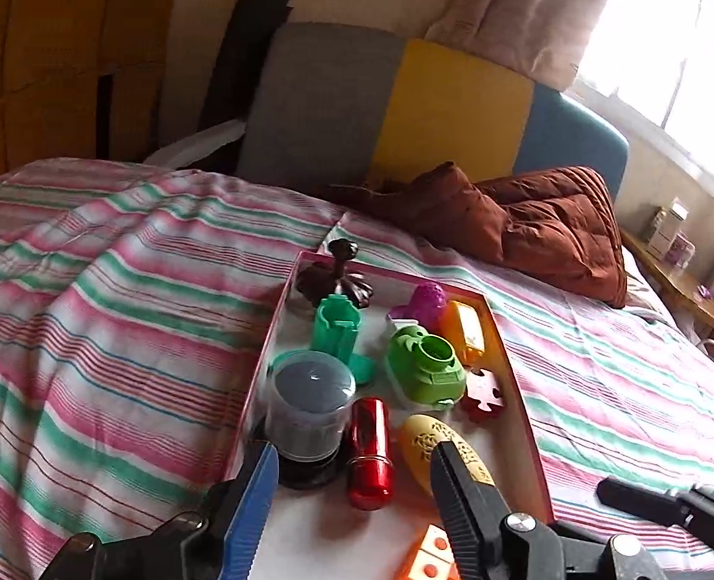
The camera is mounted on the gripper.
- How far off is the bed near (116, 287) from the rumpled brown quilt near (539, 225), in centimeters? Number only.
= 57.0
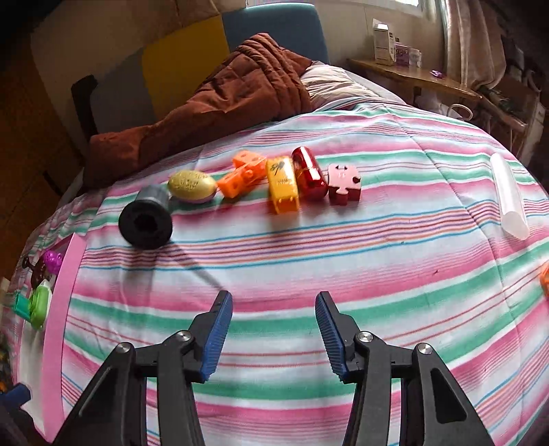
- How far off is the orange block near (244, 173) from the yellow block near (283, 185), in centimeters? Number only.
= 5.7
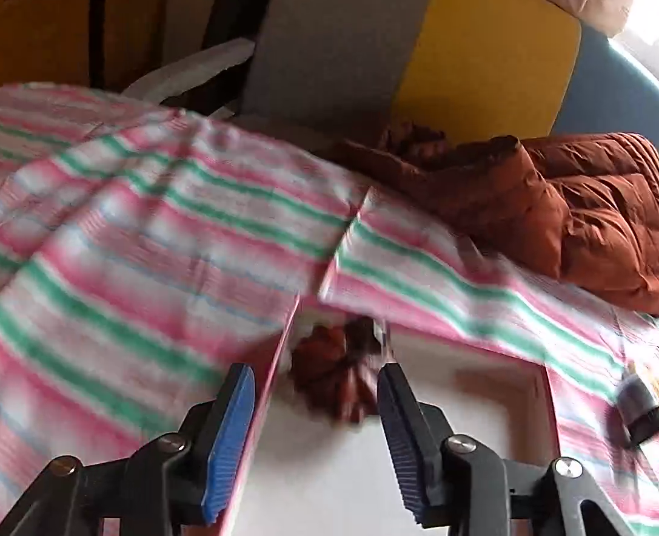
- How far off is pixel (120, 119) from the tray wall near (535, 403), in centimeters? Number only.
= 51.9
